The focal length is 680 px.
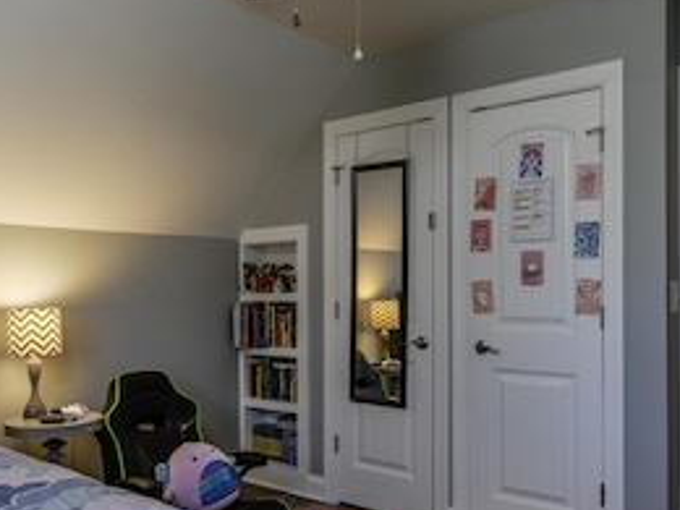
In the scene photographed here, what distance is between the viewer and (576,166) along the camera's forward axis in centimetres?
297

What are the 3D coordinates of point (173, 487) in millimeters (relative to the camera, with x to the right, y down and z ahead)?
(-574, 802, 2260)

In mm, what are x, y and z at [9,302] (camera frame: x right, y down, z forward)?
(-1633, 240, 3269)

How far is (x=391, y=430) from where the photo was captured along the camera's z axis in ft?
11.5

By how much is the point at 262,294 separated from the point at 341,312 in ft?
2.43

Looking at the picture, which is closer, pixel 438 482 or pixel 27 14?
pixel 27 14

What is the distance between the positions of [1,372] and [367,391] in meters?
1.83

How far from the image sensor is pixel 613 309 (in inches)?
111

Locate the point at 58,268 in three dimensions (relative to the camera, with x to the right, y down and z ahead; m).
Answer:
(-1.47, 0.08, 3.47)

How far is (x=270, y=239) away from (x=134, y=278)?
2.76 ft

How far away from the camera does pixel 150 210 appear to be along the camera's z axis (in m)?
3.77

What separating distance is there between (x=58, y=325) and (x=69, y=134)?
0.91m

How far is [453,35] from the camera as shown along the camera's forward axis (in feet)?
11.2

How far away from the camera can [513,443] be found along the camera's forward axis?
10.1 ft

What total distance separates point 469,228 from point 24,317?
7.01 ft

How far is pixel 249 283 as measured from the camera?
4.32 m

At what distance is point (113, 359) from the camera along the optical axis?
12.1 ft

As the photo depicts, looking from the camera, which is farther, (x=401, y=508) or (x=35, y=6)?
(x=401, y=508)

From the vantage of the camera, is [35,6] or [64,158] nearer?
[35,6]

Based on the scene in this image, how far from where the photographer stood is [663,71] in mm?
2763

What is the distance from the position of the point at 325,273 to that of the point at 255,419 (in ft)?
3.82
